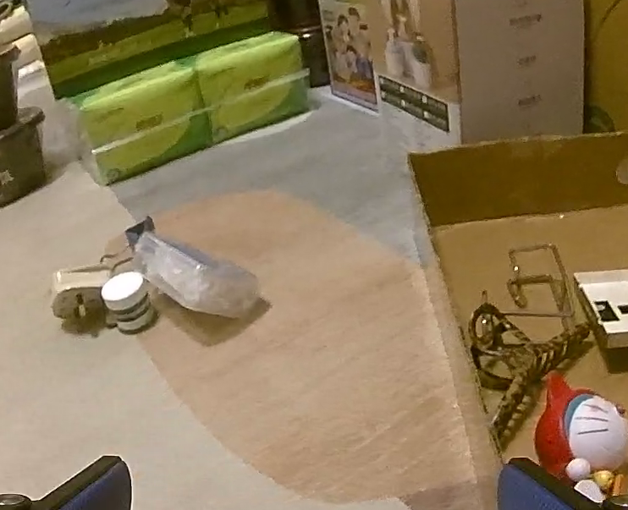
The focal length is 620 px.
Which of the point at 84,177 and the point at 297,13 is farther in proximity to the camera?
the point at 297,13

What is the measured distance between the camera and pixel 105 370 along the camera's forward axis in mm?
398

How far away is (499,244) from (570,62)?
169mm

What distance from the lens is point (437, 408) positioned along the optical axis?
1.074 ft

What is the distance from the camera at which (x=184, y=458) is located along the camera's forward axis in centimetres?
32.3

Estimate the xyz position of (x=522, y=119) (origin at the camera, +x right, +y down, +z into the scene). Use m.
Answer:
(0.163, -0.109, 0.472)

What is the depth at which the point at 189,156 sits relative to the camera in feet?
2.240

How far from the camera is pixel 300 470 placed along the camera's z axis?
30.6 centimetres

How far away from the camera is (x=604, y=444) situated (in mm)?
241

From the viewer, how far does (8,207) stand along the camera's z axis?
0.667 m

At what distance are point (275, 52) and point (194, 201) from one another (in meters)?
0.220

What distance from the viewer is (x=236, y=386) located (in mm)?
366

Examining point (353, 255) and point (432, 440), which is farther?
point (353, 255)

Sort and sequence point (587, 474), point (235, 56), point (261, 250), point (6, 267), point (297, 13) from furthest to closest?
point (297, 13), point (235, 56), point (6, 267), point (261, 250), point (587, 474)

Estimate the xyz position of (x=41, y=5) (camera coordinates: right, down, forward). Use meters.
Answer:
(-0.288, -0.273, 0.597)

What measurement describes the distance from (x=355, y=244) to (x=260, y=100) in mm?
297

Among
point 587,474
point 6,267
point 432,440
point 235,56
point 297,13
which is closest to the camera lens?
point 587,474

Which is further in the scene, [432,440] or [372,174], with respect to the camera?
[372,174]

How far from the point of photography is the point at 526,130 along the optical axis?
1.570ft

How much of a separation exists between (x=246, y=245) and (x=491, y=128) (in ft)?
0.695

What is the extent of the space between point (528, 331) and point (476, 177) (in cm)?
13.7

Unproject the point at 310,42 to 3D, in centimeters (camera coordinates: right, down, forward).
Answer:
(-0.5, -27.0, 77.3)

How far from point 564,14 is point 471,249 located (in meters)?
0.205
